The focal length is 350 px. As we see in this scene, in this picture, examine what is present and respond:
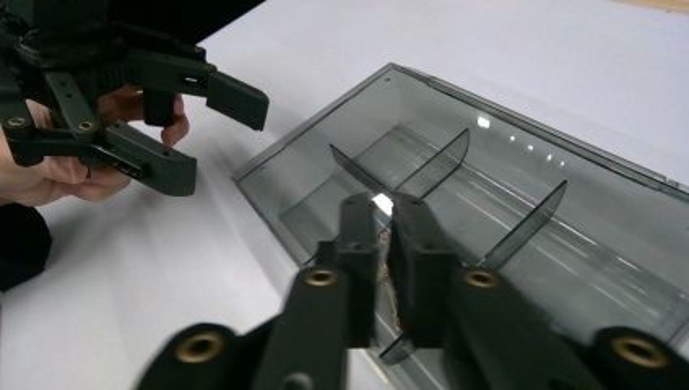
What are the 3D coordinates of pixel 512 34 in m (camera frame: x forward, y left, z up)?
(0.281, -0.135, 0.128)

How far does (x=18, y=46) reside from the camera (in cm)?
17.0

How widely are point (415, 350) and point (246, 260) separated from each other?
0.117 meters

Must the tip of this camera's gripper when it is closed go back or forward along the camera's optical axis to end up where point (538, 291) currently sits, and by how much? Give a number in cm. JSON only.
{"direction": "forward", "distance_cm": 5.0}

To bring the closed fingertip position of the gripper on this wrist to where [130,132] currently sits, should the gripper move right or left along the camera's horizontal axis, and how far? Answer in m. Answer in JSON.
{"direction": "left", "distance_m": 0.104}

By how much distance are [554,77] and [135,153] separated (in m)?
0.260

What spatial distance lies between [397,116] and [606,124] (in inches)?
4.95

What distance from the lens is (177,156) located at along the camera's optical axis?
0.507 ft

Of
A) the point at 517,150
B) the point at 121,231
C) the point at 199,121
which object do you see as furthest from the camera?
the point at 199,121

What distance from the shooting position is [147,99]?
22.2 cm

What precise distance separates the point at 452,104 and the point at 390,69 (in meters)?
0.048

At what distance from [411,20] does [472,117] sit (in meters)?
0.189

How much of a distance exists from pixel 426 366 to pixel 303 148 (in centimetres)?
13.4

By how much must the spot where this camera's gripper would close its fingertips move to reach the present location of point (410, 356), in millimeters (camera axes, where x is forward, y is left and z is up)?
(50, -22, -68)

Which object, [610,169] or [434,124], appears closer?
[610,169]

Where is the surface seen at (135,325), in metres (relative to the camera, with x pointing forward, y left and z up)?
(0.219, 0.130, -0.082)

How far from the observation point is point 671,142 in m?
0.188

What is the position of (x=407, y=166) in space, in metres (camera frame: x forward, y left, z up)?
(0.229, -0.041, 0.018)

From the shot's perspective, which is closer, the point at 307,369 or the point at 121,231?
the point at 307,369

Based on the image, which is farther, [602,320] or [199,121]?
[199,121]

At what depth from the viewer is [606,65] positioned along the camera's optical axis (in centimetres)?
23.4

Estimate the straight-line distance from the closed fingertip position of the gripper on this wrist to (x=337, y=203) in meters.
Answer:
0.116

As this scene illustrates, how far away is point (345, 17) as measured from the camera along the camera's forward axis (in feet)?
1.245

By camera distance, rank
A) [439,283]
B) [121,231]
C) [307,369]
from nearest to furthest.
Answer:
[307,369], [439,283], [121,231]

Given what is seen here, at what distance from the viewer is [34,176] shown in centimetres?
21.5

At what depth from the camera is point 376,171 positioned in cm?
23.5

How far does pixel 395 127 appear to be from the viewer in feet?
0.830
